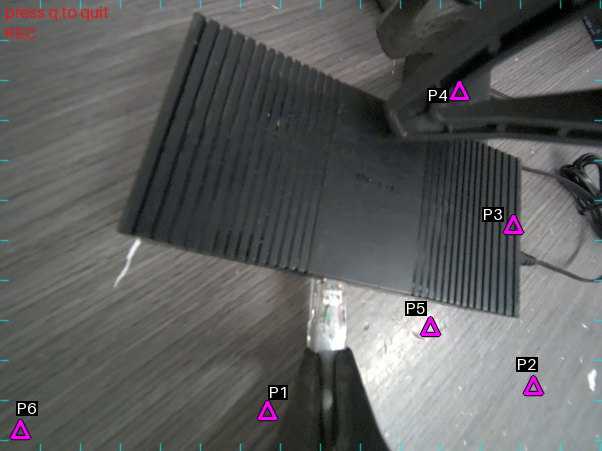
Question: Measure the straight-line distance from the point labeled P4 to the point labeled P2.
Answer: approx. 150 mm

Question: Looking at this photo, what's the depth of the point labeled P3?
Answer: approx. 104 mm

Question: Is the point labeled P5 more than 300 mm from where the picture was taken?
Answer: no

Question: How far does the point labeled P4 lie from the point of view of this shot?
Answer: approx. 69 mm

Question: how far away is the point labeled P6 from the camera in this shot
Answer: approx. 84 mm

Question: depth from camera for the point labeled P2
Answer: approx. 128 mm

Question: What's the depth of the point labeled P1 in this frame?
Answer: approx. 98 mm

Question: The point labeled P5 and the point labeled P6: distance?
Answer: approx. 144 mm

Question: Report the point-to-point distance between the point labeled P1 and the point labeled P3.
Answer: approx. 121 mm

